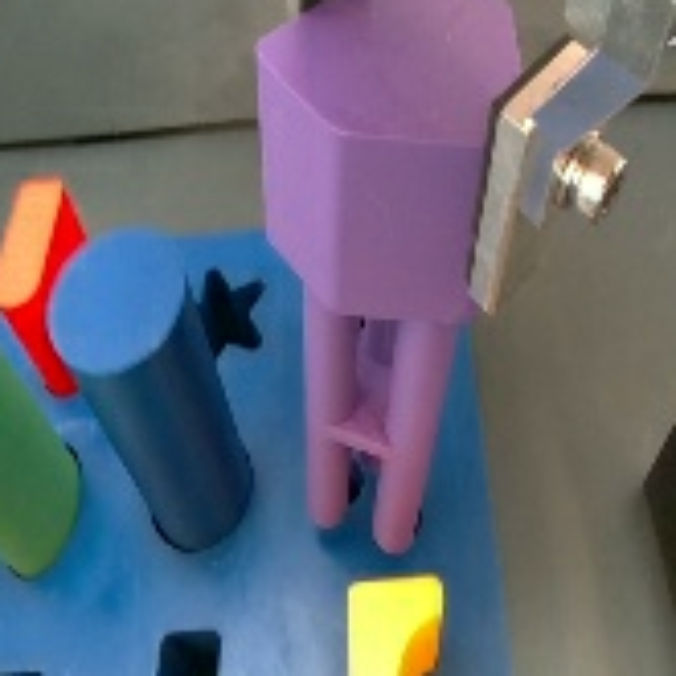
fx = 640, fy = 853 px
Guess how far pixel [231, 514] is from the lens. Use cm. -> 25.7 cm
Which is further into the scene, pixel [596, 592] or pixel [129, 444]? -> pixel [596, 592]
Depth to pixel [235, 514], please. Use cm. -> 26.0 cm
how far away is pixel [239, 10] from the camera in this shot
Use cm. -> 42.3 cm
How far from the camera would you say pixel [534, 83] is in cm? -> 11.8 cm
